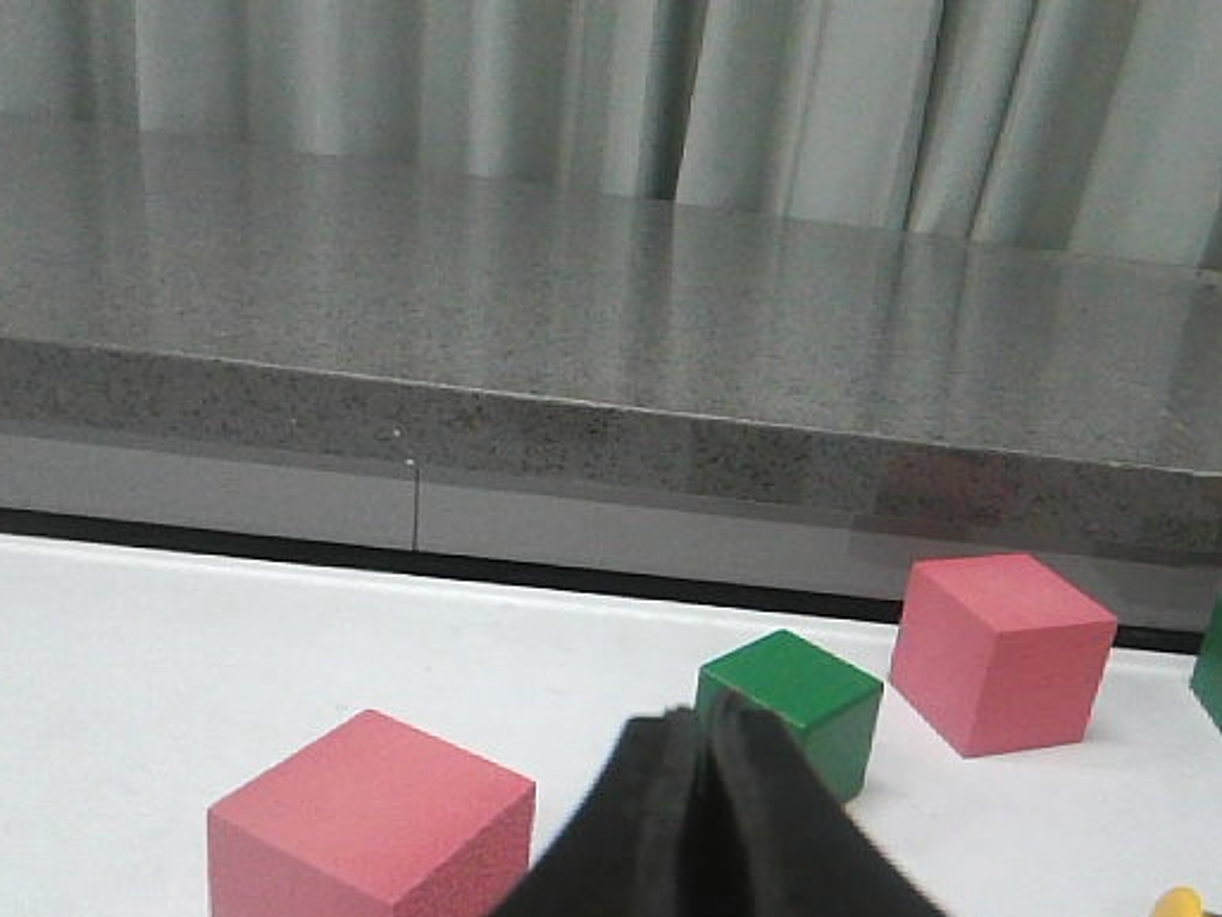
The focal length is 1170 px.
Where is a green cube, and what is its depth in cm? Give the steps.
Location: (789, 677)
Edges: (718, 659), (871, 747)
Apparent size = √((871 − 718)² + (747 − 659)²) = 177 px
True size ≈ 6.4 cm
Distance = focal length × true size ÷ apparent size = 1170 × 6.4 ÷ 177 = 42.3 cm
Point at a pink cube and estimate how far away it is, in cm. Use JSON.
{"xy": [368, 851], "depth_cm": 29.4}
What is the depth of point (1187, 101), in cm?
111.0
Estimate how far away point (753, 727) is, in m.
0.108
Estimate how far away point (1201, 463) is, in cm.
54.0
